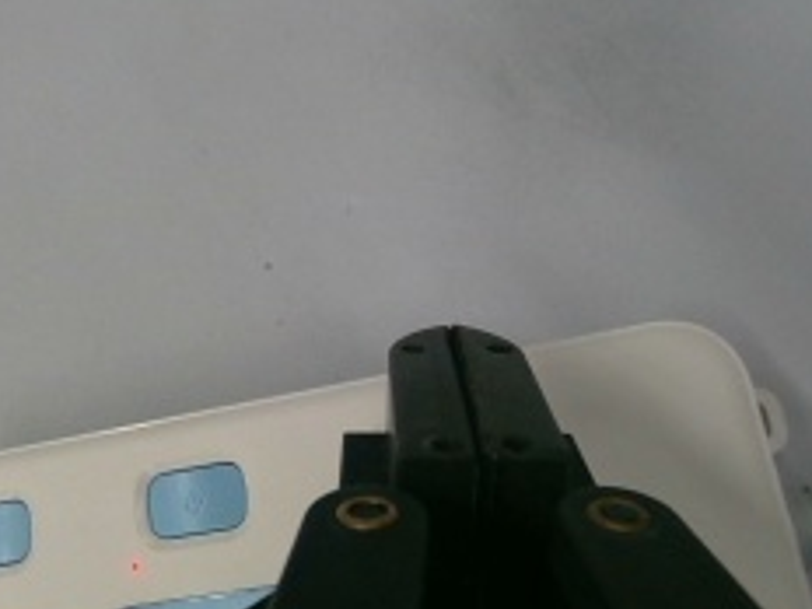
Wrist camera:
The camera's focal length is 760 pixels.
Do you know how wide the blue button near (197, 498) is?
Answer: 11 millimetres
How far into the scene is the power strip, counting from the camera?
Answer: 138 millimetres
